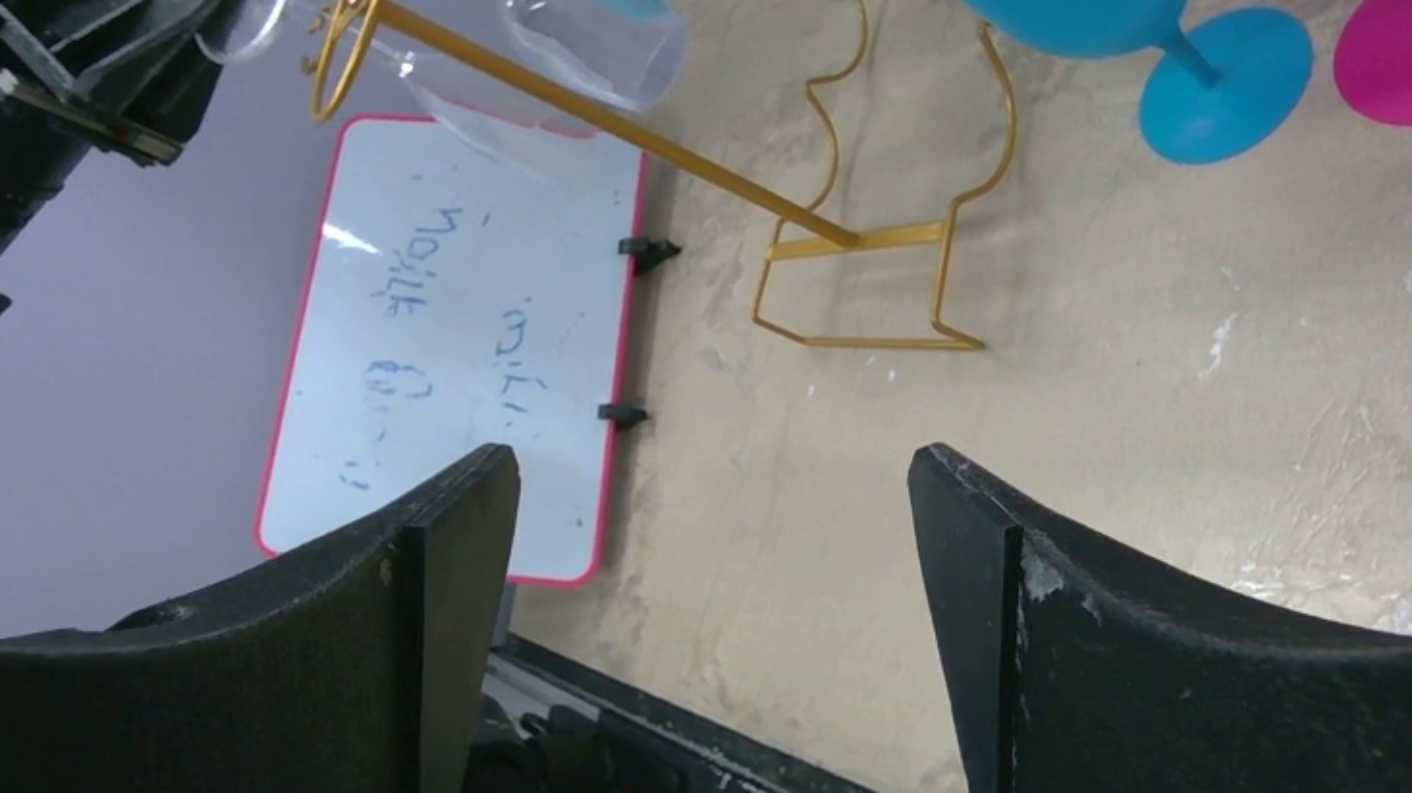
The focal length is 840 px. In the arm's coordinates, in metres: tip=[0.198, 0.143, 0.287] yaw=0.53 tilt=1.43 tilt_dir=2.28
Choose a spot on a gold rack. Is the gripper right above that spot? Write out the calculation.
Gold rack: at (367, 10)
Spot straight below the gripper: (1332, 616)
Gap right in the picture ≈ -0.127 m
Gap up in the picture ≈ 0.191 m
Picture right, in the arm's axes = (cos(yaw), sin(yaw)) = (cos(0.53), sin(0.53)) = (0.863, 0.506)
Picture up, in the arm's axes = (-sin(yaw), cos(yaw)) = (-0.506, 0.863)
Move = gap right × picture right + gap up × picture up = -0.127 × (0.863, 0.506) + 0.191 × (-0.506, 0.863) = (-0.206, 0.101) m
New position = tip + move = (0.198, 0.143) + (-0.206, 0.101) = (-0.008, 0.244) m
Length of the move = √((-0.206)² + 0.101²) = 0.229 m
Lined up (within 0.02 m)? 0.229 ≥ 0.02, so no
